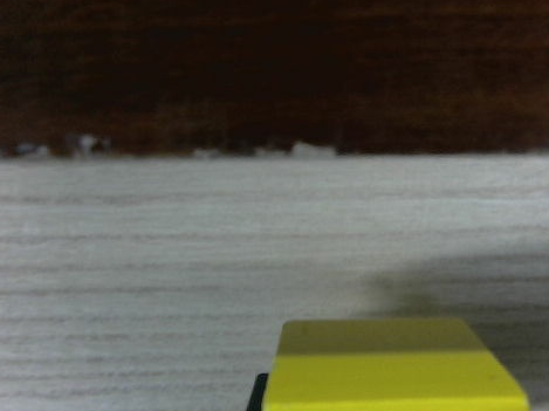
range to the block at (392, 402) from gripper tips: 6.3 centimeters
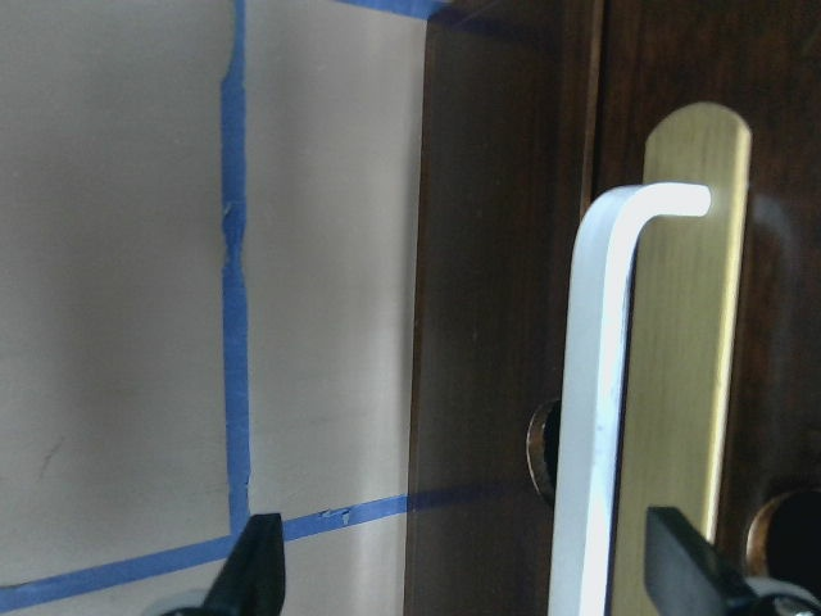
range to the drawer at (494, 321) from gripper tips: 9.7 centimeters
